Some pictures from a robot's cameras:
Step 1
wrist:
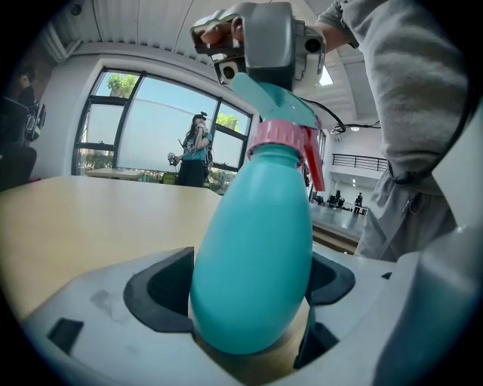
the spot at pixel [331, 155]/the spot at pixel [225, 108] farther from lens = spot at pixel [331, 155]
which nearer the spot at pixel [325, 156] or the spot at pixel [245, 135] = spot at pixel [245, 135]
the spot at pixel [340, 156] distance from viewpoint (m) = 6.1
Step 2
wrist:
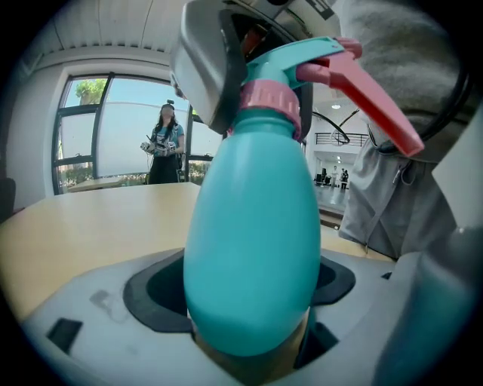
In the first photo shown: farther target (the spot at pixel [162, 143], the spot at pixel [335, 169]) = spot at pixel [335, 169]
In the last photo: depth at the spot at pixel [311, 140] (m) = 6.6
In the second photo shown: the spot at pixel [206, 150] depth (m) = 2.5
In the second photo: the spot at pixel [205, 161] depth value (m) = 2.5
